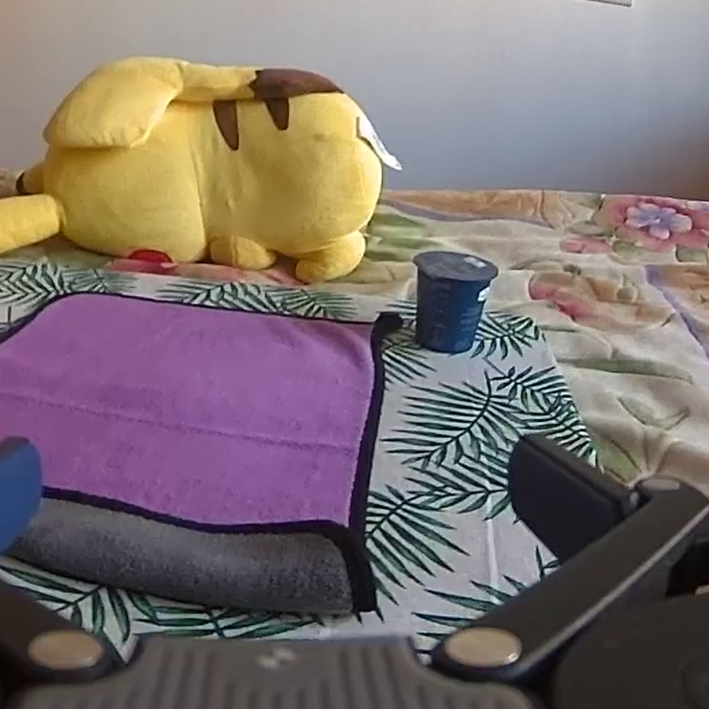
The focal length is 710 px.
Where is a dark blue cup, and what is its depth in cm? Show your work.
Pixel: (453, 280)
Edges: (455, 253), (455, 352)
Span in pixels = 352 - 253 = 99 px
Real span ~ 7.9 cm
Distance from the camera = focal length * real span / span in pixels = 710 * 7.9 / 99 = 56.7 cm
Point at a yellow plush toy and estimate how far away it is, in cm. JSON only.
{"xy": [245, 167], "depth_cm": 74.5}
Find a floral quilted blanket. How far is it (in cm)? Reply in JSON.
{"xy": [681, 366], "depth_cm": 56.6}
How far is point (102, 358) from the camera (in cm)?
50.2
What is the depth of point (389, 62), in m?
1.673
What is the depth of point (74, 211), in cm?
74.4
